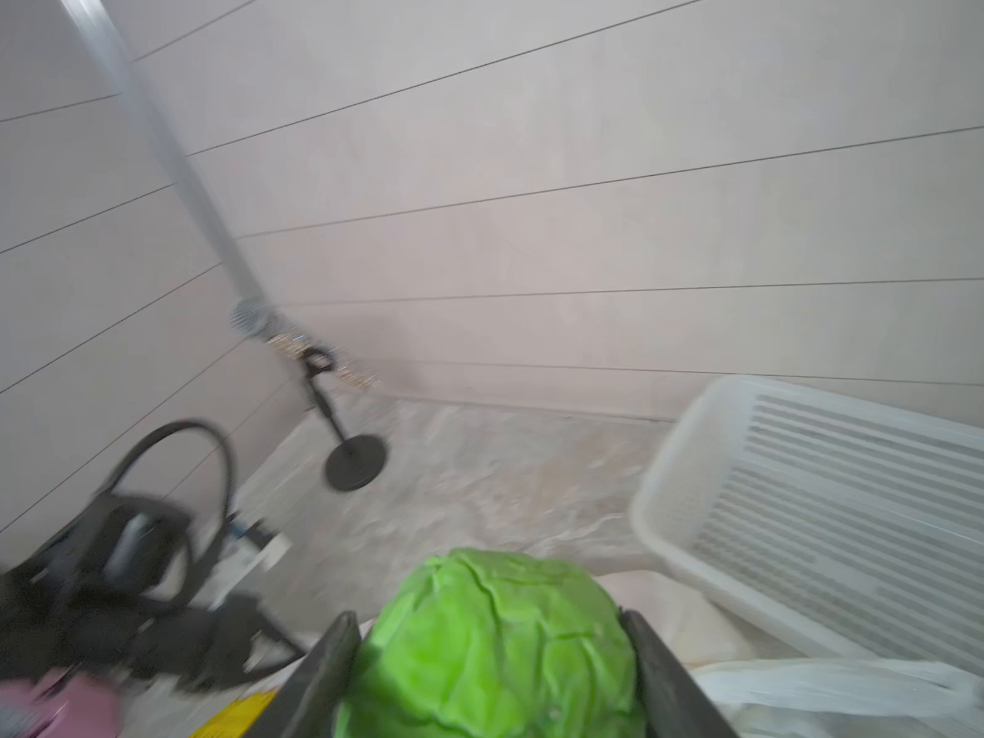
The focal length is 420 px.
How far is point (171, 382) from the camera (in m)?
0.716
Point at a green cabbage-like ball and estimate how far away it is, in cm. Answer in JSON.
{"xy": [495, 647], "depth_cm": 7.3}
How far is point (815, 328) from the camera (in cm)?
49.9
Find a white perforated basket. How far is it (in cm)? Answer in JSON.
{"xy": [873, 500], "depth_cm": 45.4}
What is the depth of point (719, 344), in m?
0.552
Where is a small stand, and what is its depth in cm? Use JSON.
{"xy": [353, 461], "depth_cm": 69.3}
